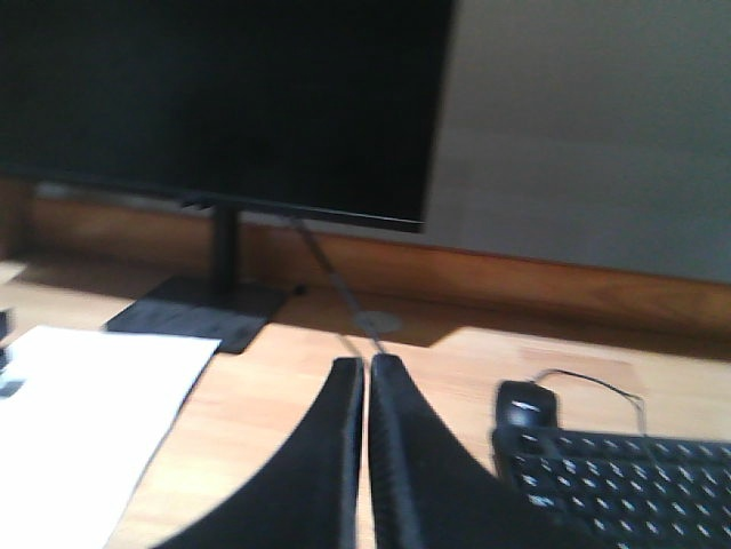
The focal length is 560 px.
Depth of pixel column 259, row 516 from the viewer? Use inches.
The camera is 2.5 in from pixel column 259, row 516.

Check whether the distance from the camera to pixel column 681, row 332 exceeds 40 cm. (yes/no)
Yes.

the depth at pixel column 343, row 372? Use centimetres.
Close to 10.8 cm.

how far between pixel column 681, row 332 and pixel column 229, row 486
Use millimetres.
Around 639 mm, point to point.

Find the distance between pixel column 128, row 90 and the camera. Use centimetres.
It's roughly 62.6 cm from the lens.

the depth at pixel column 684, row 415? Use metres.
Estimated at 0.600 m.

